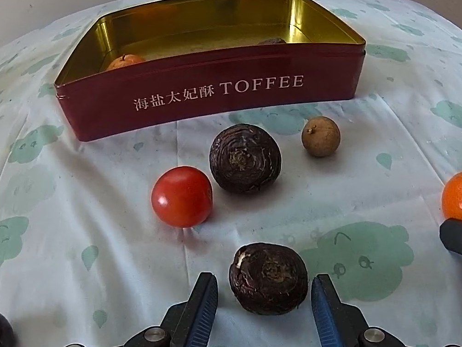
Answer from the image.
**Which side of the image would the red tomato at [183, 191] move toward on its way to the brown longan, the left or the right?**
Right

**The dark wrinkled passion fruit at [267, 276] stays put while the brown longan is moved to it. Is that move closer to the camera or farther from the camera?**
Closer

**Quick one: in the image, is the dark wrinkled passion fruit at [267, 276] right of the red tomato at [183, 191] or left of it?**
Right

**In the photo, compared with the brown longan, is the dark wrinkled passion fruit at [267, 276] down or up?**
Down

